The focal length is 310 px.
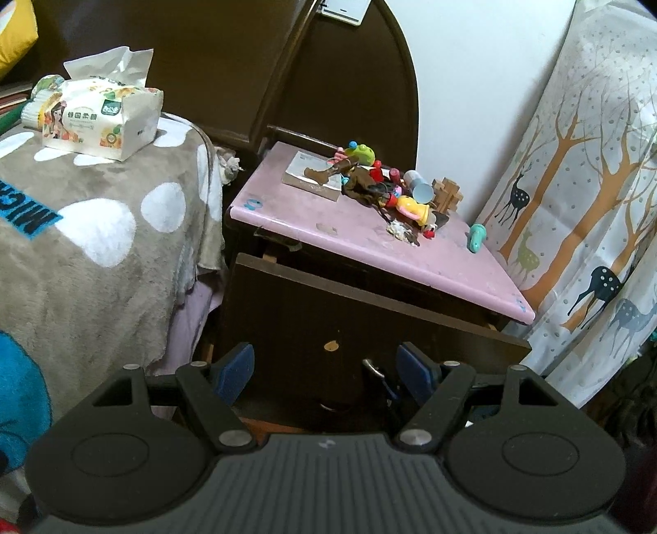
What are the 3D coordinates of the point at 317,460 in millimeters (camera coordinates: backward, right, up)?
(-53, -2, -37)

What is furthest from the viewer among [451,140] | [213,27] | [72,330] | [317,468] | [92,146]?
[451,140]

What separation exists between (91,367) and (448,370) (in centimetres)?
22.0

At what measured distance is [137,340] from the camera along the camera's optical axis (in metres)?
0.234

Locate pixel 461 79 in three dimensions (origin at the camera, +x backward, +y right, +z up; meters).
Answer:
(-0.541, 0.306, 0.438)

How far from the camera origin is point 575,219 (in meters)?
0.377

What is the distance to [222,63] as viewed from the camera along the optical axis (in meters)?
0.392

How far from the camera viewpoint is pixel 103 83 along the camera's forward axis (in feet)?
0.715

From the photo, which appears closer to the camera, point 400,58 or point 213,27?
point 213,27

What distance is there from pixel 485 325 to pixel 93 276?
0.489m

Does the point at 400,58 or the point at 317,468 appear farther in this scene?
the point at 400,58

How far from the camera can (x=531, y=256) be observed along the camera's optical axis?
1.492ft

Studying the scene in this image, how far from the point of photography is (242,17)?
36.3 cm

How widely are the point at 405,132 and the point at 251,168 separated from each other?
35.2 cm

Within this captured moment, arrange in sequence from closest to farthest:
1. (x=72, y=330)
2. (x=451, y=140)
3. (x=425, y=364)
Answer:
(x=425, y=364) → (x=72, y=330) → (x=451, y=140)

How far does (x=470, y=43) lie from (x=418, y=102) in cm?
21.0

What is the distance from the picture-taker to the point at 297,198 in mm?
392

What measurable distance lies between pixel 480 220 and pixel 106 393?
76.3cm

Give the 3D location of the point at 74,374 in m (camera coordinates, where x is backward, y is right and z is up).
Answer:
(-0.143, -0.164, -0.065)

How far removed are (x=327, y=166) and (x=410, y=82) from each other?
0.918 feet

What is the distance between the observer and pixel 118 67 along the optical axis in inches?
8.60

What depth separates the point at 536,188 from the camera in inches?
18.26

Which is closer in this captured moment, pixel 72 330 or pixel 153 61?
pixel 72 330
